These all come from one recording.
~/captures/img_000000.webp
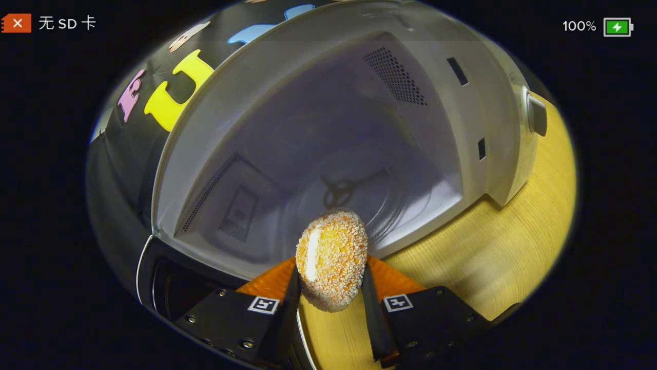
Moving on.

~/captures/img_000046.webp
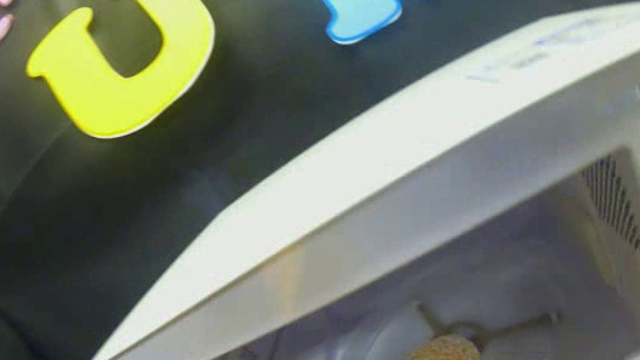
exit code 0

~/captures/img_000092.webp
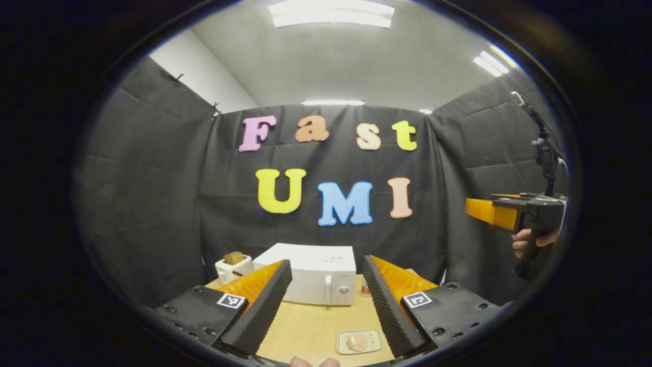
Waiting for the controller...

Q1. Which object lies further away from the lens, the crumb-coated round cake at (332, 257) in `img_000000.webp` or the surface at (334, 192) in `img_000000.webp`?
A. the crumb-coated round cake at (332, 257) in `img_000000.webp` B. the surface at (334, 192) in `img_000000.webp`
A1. B.

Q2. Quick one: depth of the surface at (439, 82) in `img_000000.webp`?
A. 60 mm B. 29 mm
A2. A.

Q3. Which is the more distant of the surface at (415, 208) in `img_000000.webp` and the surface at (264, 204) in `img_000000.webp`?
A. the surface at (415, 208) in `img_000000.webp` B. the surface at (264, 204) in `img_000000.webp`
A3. B.

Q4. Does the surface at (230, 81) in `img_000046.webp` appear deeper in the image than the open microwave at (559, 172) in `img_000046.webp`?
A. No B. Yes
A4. B.

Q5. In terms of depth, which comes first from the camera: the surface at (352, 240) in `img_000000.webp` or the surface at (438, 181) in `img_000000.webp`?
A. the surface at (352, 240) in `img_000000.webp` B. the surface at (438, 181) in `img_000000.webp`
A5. A.

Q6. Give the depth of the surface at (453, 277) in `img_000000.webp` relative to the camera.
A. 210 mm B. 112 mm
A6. B.

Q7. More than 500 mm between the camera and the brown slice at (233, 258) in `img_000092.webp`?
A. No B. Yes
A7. B.

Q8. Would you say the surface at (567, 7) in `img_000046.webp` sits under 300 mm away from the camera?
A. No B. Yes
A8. A.

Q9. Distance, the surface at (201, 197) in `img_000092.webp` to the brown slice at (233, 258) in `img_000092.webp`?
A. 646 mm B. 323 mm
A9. A.

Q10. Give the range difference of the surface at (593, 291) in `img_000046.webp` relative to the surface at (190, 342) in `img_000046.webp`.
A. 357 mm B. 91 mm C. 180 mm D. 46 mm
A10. B.

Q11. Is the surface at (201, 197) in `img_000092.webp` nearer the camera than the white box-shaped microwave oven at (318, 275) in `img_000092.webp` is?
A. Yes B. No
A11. B.

